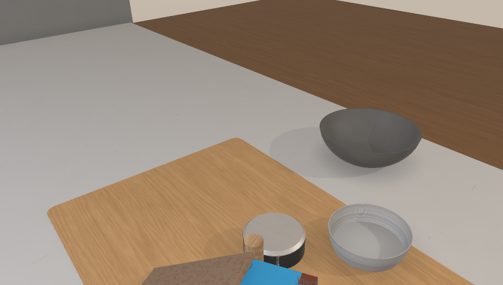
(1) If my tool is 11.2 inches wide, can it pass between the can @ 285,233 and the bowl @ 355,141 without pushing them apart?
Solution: No
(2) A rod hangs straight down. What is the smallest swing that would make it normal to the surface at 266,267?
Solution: 0°
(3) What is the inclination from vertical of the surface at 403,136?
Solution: 35°
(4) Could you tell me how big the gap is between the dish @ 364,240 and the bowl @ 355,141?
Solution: 4.1 inches
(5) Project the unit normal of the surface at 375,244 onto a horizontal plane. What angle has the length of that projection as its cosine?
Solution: 90°
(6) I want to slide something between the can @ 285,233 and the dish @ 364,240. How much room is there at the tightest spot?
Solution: 1.3 inches
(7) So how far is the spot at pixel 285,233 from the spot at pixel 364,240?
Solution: 4.8 inches
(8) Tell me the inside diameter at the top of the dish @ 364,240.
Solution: 4.3 inches
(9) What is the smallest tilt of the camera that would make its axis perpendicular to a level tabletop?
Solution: 61°
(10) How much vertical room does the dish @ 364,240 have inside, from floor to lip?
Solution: 1.1 inches
